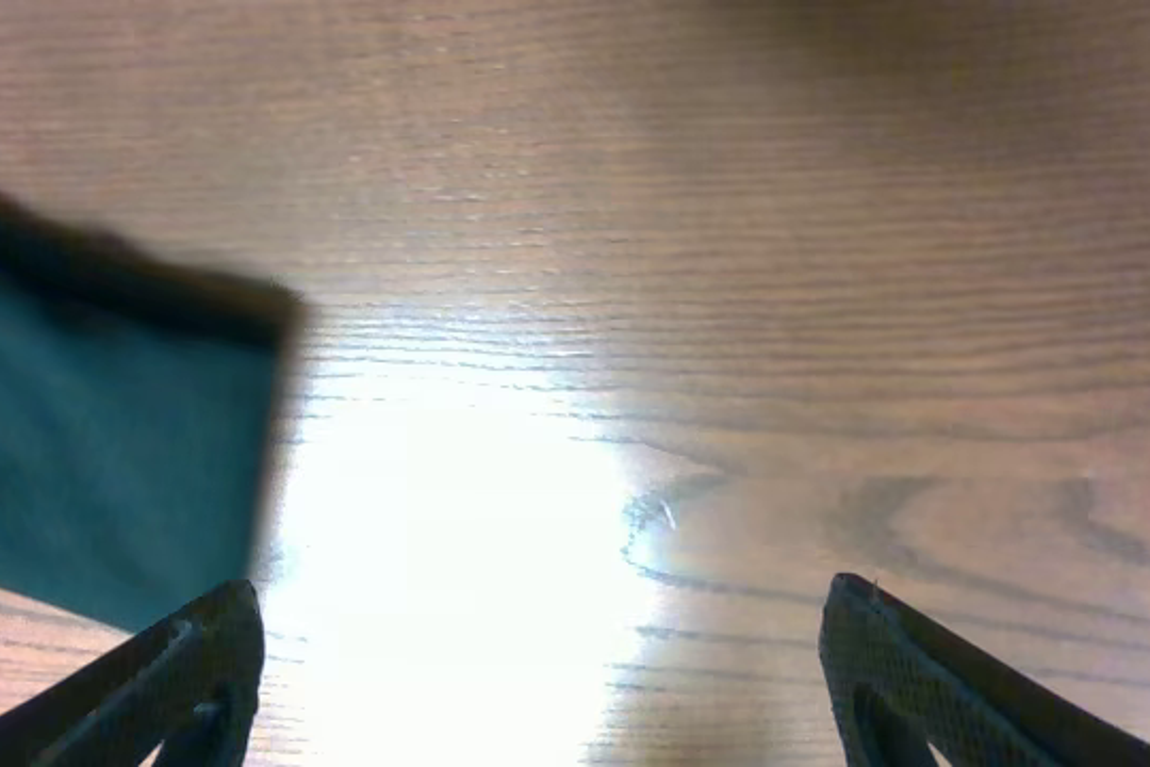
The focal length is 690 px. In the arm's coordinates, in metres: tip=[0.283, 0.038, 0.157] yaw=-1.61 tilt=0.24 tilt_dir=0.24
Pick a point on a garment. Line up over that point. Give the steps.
Garment: at (67, 380)
Going straight down, the gripper lands at: (569, 386)
Gap right in the image ≈ -0.199 m
Gap up in the image ≈ -0.001 m
Image right, in the arm's axes = (cos(yaw), sin(yaw)) = (cos(-1.61), sin(-1.61)) = (-0.039, -0.999)
Image up, in the arm's axes = (-sin(yaw), cos(yaw)) = (0.999, -0.039)
Move = gap right × image right + gap up × image up = -0.199 × (-0.039, -0.999) + (-0.001) × (0.999, -0.039) = (0.007, 0.199) m
New position = tip + move = (0.283, 0.038) + (0.007, 0.199) = (0.290, 0.237) m
Distance to move = √(0.007² + 0.199²) = 0.199 m
Lined up to begin with (within 0.02 m)? 0.199 ≥ 0.02, so no
